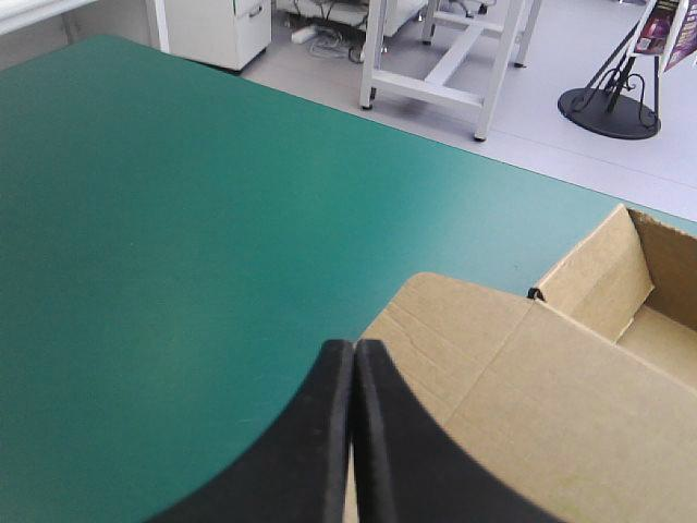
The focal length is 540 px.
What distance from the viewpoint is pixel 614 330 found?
527 mm

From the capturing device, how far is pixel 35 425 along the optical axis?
42.4cm

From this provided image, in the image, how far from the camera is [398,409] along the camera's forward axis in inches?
3.48

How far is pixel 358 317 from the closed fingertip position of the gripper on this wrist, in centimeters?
41.0

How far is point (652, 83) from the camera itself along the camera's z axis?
7.948ft

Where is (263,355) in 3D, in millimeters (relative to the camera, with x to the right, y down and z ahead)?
(-76, 108, 488)

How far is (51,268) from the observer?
546mm

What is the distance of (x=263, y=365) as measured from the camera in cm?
48.0

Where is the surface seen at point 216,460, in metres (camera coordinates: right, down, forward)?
(-0.100, 0.171, 0.414)

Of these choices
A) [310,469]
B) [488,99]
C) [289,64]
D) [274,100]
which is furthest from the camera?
[289,64]

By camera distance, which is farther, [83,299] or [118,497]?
[83,299]

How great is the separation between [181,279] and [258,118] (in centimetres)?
33.1

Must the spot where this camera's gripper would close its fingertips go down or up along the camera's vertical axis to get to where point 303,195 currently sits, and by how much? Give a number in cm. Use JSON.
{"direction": "up", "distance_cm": 8.3}

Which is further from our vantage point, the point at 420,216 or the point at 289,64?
the point at 289,64

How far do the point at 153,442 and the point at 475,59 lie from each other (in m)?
2.442

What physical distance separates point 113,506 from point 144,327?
160mm

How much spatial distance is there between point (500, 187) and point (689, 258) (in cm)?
24.8

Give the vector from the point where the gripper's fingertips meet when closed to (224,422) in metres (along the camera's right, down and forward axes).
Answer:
(-0.100, 0.118, 0.315)

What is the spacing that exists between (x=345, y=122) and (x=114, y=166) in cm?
32.7

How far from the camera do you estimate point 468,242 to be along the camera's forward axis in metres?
0.625

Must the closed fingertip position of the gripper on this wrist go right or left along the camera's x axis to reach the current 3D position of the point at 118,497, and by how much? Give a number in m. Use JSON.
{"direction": "left", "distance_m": 0.165}

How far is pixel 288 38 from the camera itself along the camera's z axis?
2.576 m

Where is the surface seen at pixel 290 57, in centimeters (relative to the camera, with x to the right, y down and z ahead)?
(-25.7, -80.7, 243.2)

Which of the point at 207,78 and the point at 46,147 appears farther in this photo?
the point at 207,78

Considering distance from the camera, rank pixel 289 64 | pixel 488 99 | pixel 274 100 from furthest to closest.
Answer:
pixel 289 64, pixel 488 99, pixel 274 100

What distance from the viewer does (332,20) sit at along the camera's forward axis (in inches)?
94.71

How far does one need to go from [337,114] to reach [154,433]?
539 mm
